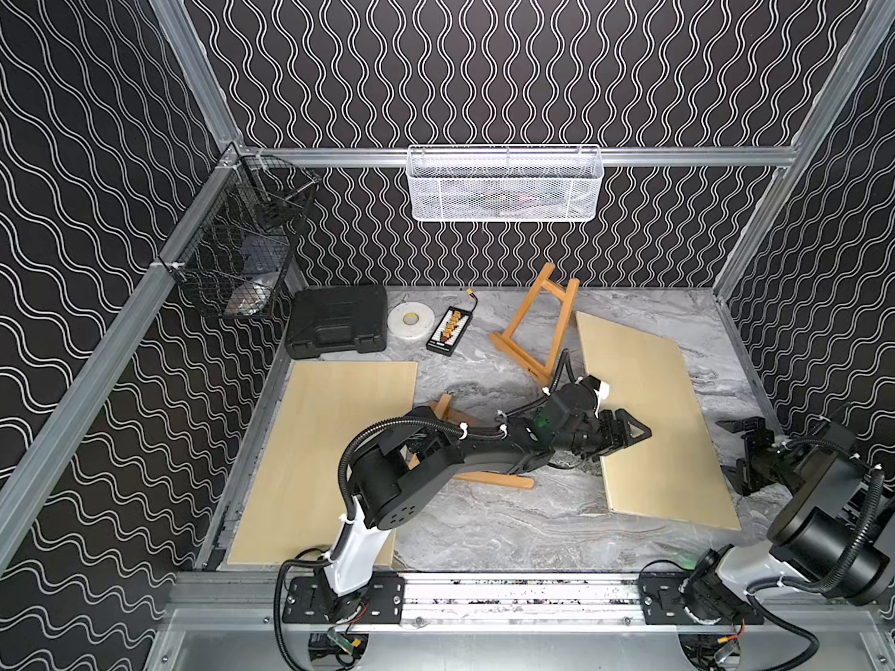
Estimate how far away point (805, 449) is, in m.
0.671
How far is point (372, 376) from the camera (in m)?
1.046
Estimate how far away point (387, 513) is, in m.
0.495
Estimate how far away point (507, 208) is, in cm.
91.5
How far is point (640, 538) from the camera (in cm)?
82.7
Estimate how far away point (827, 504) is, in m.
0.462
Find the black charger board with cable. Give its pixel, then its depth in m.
(444, 339), 1.101 m
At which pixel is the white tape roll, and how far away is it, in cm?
(410, 322), 114.9 cm
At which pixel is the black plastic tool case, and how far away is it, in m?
(324, 321), 1.082 m
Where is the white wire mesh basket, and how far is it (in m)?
(486, 179), 0.611 m
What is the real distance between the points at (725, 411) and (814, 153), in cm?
57.4
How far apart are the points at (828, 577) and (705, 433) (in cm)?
51.8
